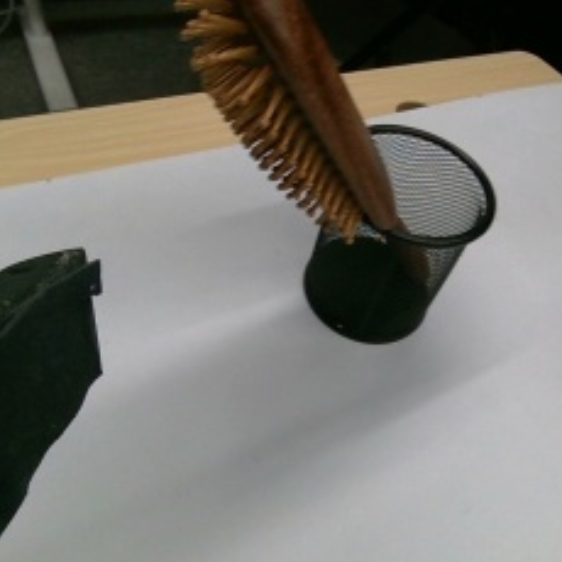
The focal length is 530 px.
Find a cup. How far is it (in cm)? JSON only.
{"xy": [375, 277], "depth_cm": 28.0}
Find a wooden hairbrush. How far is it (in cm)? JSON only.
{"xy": [265, 64], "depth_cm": 16.1}
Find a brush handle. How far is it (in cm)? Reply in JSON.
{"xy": [304, 47], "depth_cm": 15.0}
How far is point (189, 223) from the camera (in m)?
0.36
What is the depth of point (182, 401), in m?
0.28
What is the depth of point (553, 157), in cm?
49.3
